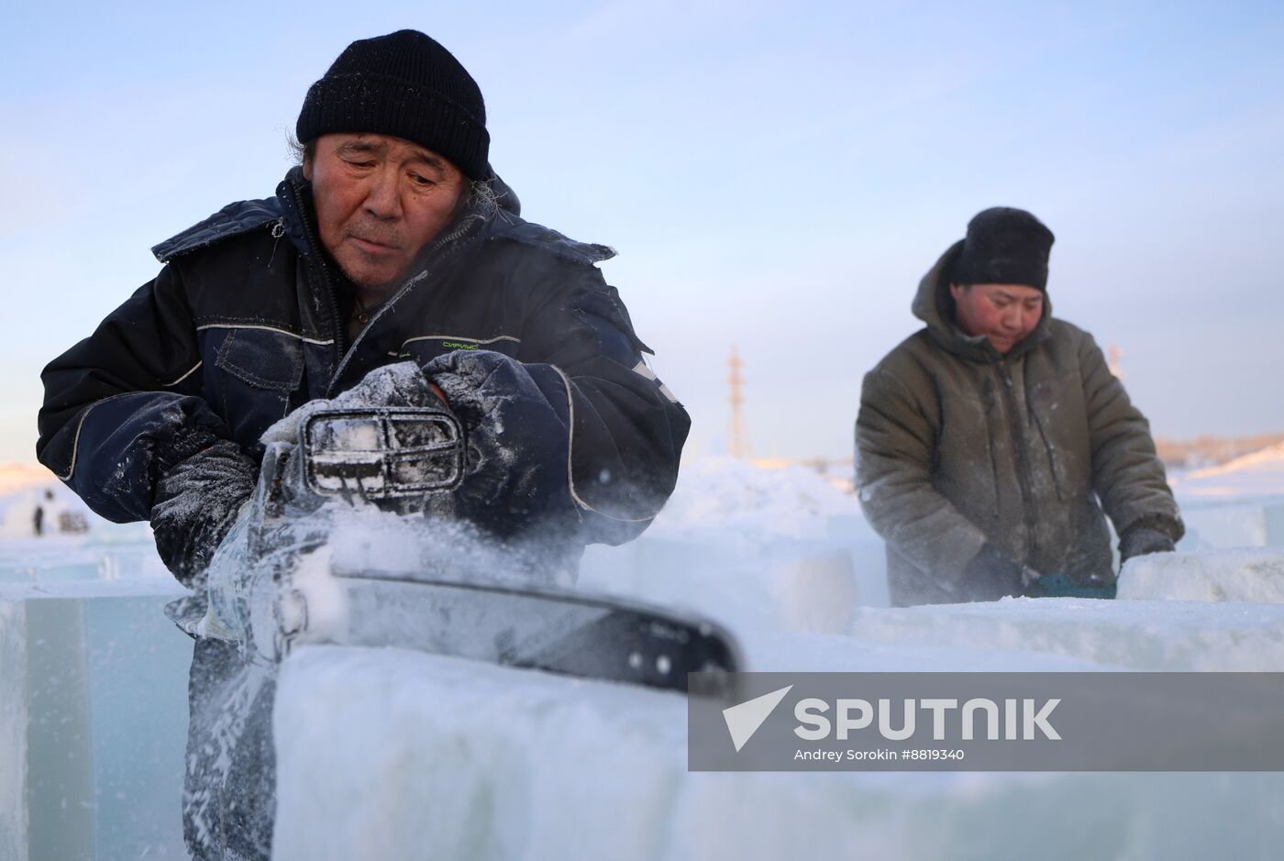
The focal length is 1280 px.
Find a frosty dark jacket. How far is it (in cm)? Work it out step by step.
Position in the image: (298, 349)
Edge pixels: (57, 359), (652, 375)
Span in pixels = √((652 − 57)² + (375 − 359)²) = 595 px
Real span ≈ 75.5 cm
Distance = focal length × real span ÷ span in pixels = 1280 × 75.5 ÷ 595 = 162.4 cm
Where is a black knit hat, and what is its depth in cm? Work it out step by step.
Position in the image: (402, 99)
Edge pixels: (317, 81), (484, 119)
Span in pixels = √((484 − 317)² + (119 − 81)²) = 171 px
Real span ≈ 21.9 cm
Distance = focal length × real span ÷ span in pixels = 1280 × 21.9 ÷ 171 = 163.9 cm
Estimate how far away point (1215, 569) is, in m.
1.635
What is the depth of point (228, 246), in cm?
168.7
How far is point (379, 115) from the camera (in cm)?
159.4
